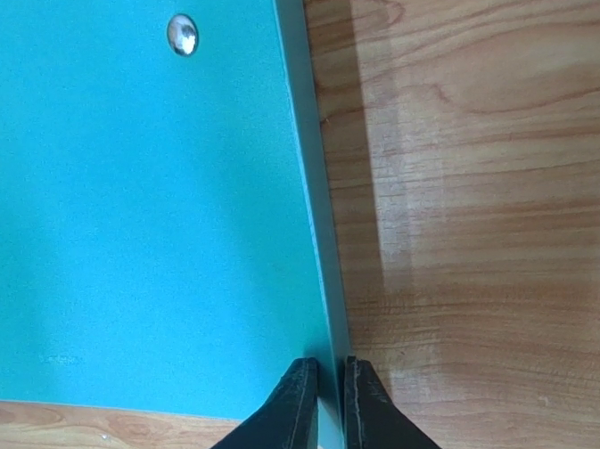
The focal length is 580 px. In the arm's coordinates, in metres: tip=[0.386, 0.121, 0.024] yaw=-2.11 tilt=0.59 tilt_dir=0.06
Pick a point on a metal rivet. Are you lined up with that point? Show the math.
Metal rivet: at (180, 28)
Where the gripper would land: (340, 354)
Error right in the picture ≈ -0.038 m
Error up in the picture ≈ 0.082 m
Picture right, in the arm's axes = (cos(yaw), sin(yaw)) = (cos(-2.11), sin(-2.11)) = (-0.513, -0.858)
Picture up, in the arm's axes = (-sin(yaw), cos(yaw)) = (0.858, -0.513)
Move = error right · picture right + error up · picture up = -0.038 · (-0.513, -0.858) + 0.082 · (0.858, -0.513) = (0.090, -0.009) m
Goal = tip + move = (0.386, 0.121) + (0.090, -0.009) = (0.476, 0.112) m
Length of the move = √(0.090² + (-0.009)²) = 0.090 m
Lined up (within 0.02 m)? 0.090 ≥ 0.02, so no
